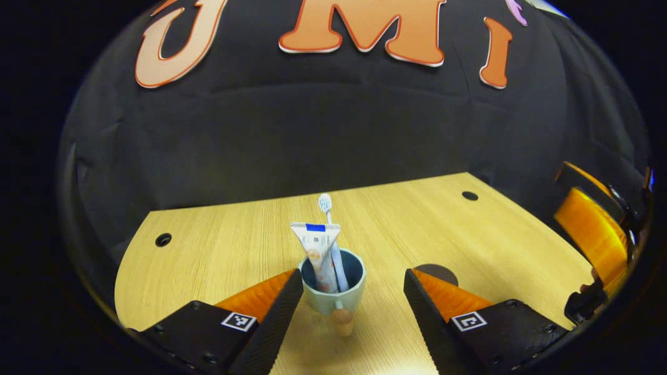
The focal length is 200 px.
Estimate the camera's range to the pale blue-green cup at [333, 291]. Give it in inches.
8.2 inches
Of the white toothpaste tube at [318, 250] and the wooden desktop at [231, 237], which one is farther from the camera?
The wooden desktop
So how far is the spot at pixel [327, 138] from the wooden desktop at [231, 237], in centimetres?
35.8 centimetres
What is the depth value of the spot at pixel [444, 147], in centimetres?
55.6 centimetres
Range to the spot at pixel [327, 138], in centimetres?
46.8 centimetres
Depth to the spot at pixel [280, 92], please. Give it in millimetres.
372 millimetres
